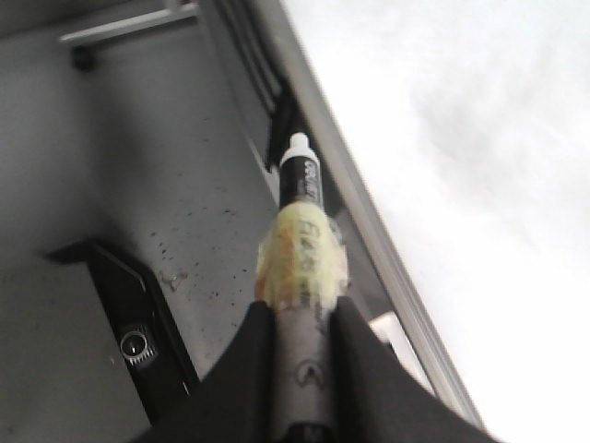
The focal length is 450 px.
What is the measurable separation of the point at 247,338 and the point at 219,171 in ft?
3.65

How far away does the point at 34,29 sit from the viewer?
3.993 feet

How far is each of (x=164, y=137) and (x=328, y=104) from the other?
0.96 metres

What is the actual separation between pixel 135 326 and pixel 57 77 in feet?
2.40

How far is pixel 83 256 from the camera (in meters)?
0.95

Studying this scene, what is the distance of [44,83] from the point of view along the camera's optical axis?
119.7 centimetres

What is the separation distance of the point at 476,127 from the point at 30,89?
4.129ft

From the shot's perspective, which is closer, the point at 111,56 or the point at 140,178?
the point at 140,178

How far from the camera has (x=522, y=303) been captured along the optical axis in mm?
249

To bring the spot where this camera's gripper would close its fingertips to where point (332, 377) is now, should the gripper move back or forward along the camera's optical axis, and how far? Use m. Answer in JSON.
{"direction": "back", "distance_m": 0.023}

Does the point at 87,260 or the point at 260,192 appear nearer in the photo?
the point at 87,260

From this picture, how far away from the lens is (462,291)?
269 mm

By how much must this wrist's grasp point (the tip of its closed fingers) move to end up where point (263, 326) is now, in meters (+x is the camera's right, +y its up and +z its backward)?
(-0.008, 0.007, 0.020)

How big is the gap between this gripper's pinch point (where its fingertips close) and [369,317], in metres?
0.43

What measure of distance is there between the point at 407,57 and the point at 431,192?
8.3cm

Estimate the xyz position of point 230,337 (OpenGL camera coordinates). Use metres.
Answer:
(-0.162, -0.295, -1.065)

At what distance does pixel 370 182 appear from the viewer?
299 millimetres

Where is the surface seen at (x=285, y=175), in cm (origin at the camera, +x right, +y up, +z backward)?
(-0.5, 1.2, -15.2)

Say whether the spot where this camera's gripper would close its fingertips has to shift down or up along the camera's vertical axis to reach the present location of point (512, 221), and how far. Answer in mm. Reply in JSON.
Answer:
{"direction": "up", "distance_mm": 27}

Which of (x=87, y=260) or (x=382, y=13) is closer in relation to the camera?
(x=382, y=13)

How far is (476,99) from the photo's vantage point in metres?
0.25

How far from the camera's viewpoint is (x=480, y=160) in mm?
254

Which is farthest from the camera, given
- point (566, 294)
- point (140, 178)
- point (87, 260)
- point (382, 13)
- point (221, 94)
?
point (221, 94)

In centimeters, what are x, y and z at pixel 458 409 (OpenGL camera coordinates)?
(9.7, -12.0, -27.7)

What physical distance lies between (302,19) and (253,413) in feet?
0.98

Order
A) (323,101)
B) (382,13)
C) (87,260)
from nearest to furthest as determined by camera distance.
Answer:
(382,13) < (323,101) < (87,260)

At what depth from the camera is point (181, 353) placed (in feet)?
3.28
